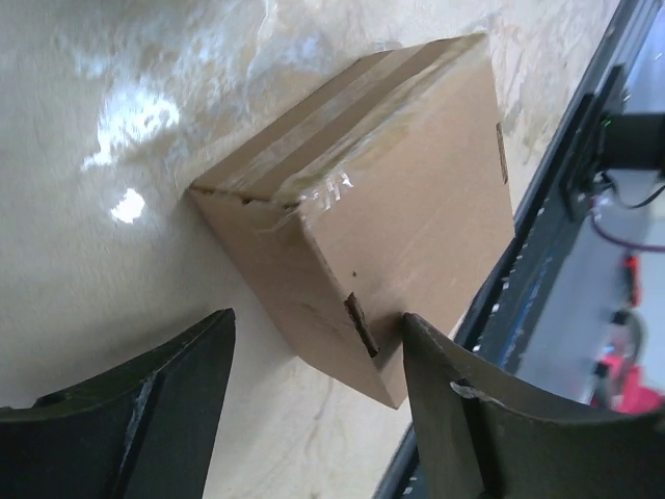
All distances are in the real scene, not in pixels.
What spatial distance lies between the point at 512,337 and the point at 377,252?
1.083 feet

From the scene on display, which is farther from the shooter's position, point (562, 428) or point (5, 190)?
point (5, 190)

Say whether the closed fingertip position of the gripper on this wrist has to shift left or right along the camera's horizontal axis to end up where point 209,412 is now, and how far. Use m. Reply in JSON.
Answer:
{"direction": "left", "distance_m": 0.030}

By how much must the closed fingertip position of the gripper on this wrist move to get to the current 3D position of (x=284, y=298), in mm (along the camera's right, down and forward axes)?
(-12, -7, 3)

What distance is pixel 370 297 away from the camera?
131mm

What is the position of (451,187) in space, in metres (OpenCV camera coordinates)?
(0.043, -0.025, 0.153)

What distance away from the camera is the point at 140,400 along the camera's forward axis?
0.250 ft

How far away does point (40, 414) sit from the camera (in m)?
0.06

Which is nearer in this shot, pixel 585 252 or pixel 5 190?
pixel 5 190

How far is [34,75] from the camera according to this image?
10.7 cm

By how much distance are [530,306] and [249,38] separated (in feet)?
1.26

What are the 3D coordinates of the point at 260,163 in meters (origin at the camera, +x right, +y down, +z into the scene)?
(-0.026, -0.029, 0.131)

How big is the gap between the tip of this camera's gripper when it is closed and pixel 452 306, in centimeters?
6.2

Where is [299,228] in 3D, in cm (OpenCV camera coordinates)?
(-1.0, -0.6, 10.7)

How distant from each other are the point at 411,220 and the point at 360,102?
0.150 ft

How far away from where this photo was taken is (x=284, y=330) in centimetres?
18.0

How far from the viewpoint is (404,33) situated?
20.9cm

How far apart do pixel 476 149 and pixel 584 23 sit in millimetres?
355

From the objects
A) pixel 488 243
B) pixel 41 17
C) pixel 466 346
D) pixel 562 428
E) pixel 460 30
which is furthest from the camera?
pixel 466 346

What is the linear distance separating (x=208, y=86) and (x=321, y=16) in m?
0.06

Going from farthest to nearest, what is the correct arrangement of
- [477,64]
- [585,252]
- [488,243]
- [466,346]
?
[585,252]
[466,346]
[488,243]
[477,64]

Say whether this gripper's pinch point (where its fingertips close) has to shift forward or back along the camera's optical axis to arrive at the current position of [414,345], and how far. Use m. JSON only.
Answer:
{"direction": "back", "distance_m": 0.022}

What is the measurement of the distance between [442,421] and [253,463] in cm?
13.3

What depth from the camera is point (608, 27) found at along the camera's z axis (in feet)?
1.50

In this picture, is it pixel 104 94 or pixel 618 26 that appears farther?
pixel 618 26

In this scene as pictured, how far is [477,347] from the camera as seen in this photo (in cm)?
35.6

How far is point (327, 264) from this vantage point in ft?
0.38
